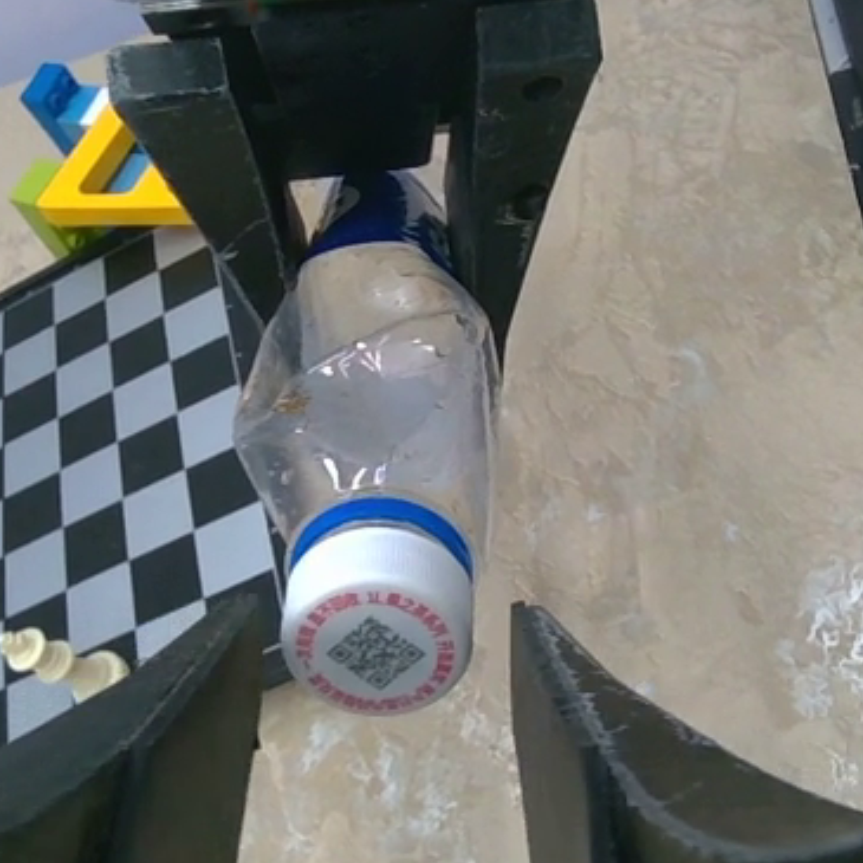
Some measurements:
If detections are sorted by top-left-origin y in ascending order, which comes first, the cap located at [379, 594] or the bottle located at [367, 400]?
=> the bottle
If the left arm grips the cap located at [379, 594] across its width and the right arm grips the bottle located at [367, 400] the same way, which arm's gripper is open wider, left arm or right arm?
=> right arm
Which would need the smaller protective sleeve, the bottle located at [367, 400] or the cap located at [379, 594]?
=> the cap
Would the chessboard located at [91, 516] get closer to the centre if the camera's view shifted right?
=> no
